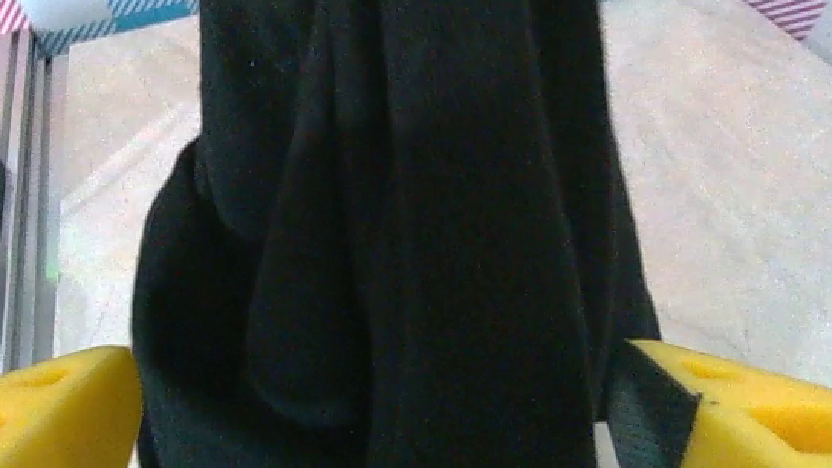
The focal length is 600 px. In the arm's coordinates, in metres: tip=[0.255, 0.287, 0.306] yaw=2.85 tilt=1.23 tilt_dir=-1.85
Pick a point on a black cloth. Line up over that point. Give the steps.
Black cloth: pixel (418, 165)
Spot straight below the gripper: (374, 377)
Gap right in the picture ≈ 0.005 m
Gap up in the picture ≈ 0.007 m
Picture right, in the arm's axes = (cos(yaw), sin(yaw)) = (cos(2.85), sin(2.85)) = (-0.958, 0.287)
Picture up, in the arm's axes = (-sin(yaw), cos(yaw)) = (-0.287, -0.958)
Move = gap right * picture right + gap up * picture up = 0.005 * (-0.958, 0.287) + 0.007 * (-0.287, -0.958) = (-0.007, -0.005) m
Target = tip + move = (0.255, 0.287) + (-0.007, -0.005) = (0.248, 0.282) m
Length of the move = sqrt((-0.007)^2 + (-0.005)^2) = 0.009 m
Lined up already (within 0.02 m)? 0.009 < 0.02, so yes
